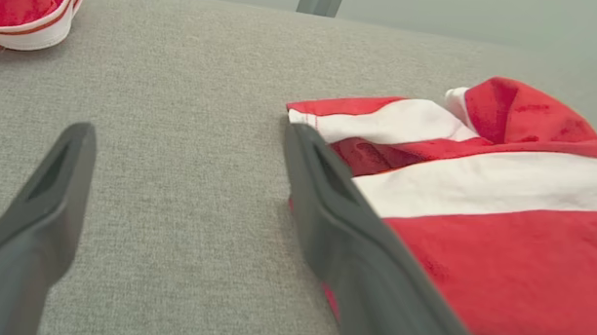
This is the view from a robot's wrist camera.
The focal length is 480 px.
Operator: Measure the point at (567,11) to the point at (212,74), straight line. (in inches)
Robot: 32.1in
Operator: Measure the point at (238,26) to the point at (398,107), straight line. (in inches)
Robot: 7.6in
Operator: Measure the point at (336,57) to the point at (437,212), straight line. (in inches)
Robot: 8.1in
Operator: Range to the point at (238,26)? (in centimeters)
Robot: 42.6cm
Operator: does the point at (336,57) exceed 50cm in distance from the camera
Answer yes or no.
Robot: No
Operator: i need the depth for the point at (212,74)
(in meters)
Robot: 0.343m
